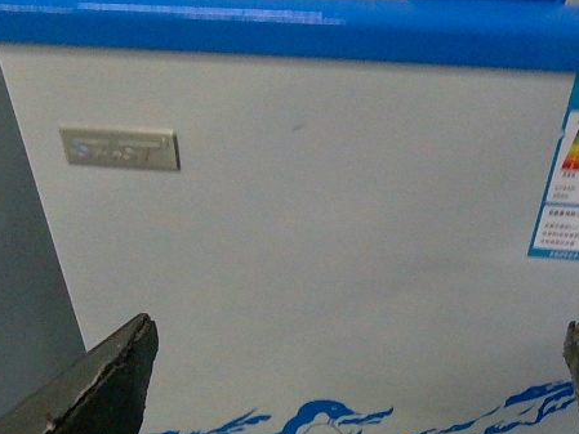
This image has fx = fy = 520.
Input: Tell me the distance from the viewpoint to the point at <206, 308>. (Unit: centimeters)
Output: 35.1 cm
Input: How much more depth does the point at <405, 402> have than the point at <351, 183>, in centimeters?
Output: 7.8 cm
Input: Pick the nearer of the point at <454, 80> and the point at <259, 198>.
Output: the point at <454, 80>
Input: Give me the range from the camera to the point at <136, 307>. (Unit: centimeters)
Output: 36.3 cm
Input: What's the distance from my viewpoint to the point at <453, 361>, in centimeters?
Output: 33.5 cm
